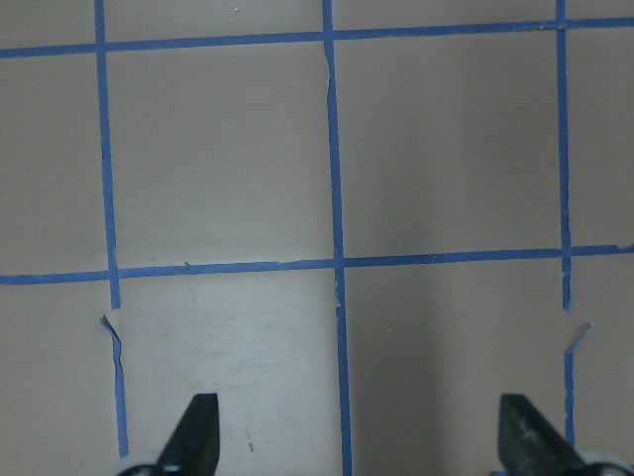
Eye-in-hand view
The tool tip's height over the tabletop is 32.9 cm.
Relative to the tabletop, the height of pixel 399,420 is 0.0 cm.
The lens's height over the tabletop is 48.7 cm.
